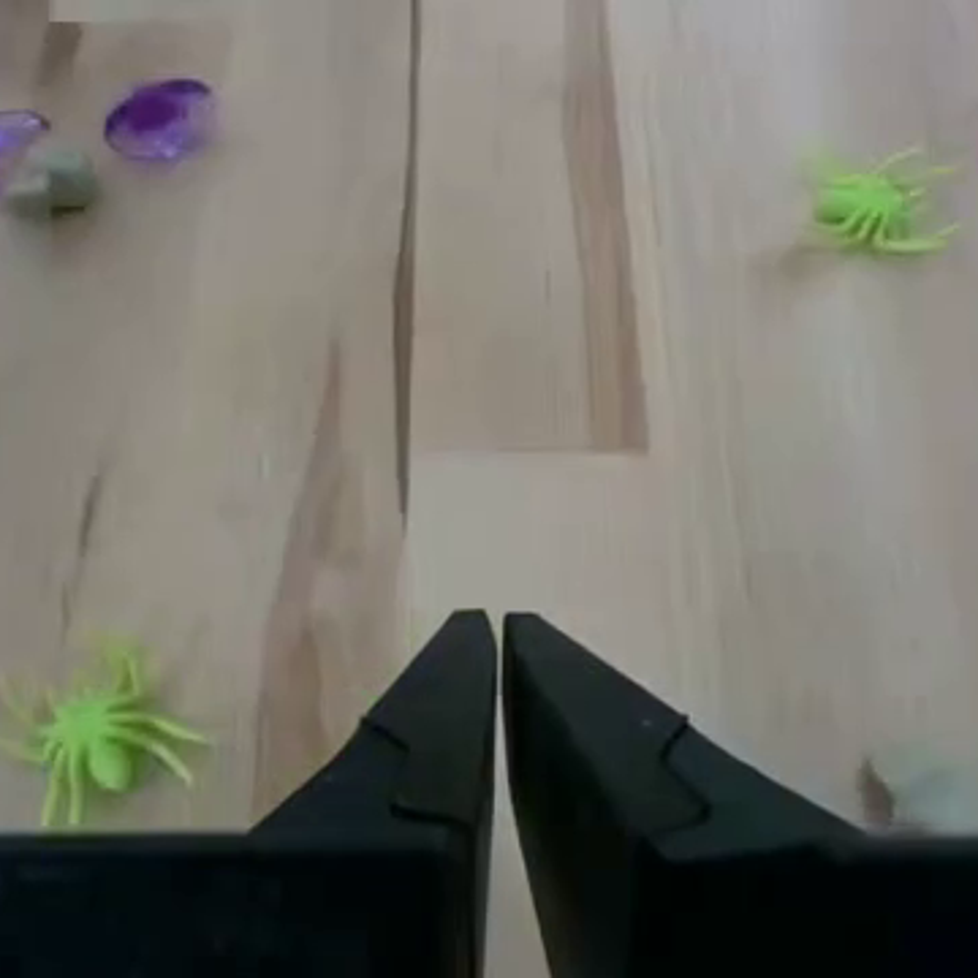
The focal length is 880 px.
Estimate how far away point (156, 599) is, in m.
0.148
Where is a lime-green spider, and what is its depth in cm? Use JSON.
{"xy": [865, 202], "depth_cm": 17.9}
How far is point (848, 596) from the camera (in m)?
0.148
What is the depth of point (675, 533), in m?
0.153
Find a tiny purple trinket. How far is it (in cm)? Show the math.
Location: (158, 120)
Edges: (107, 119), (207, 119)
Size in the image = 207 − 107 = 100 px
True size ≈ 2.1 cm
Depth = focal length × true size ÷ size in the image = 880 × 2.1 ÷ 100 = 18.5 cm
